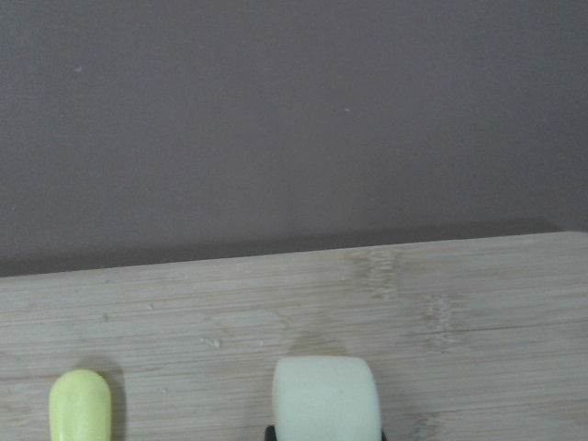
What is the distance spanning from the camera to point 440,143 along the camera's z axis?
182mm

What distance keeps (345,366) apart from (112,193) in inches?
4.71

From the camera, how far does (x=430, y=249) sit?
16.5 centimetres

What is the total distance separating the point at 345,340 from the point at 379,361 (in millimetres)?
15

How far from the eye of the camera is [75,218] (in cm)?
18.2

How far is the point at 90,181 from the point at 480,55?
0.175m

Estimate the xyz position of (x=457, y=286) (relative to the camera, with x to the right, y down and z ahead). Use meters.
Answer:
(0.063, 0.025, 0.165)

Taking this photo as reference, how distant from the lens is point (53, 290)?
165 mm

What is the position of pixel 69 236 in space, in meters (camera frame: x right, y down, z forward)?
(-0.096, 0.006, 0.182)

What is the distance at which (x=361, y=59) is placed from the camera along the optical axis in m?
0.181

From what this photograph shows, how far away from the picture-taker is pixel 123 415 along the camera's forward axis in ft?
0.538

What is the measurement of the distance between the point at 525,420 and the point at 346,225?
10.3cm

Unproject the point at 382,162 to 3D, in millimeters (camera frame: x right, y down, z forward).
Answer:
(38, -26, 182)

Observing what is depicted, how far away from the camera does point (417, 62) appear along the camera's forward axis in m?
0.181

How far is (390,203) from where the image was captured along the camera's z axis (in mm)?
182

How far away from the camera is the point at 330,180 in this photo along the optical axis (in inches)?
7.15

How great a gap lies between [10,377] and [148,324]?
5.7 cm

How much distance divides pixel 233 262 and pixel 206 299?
0.018 meters
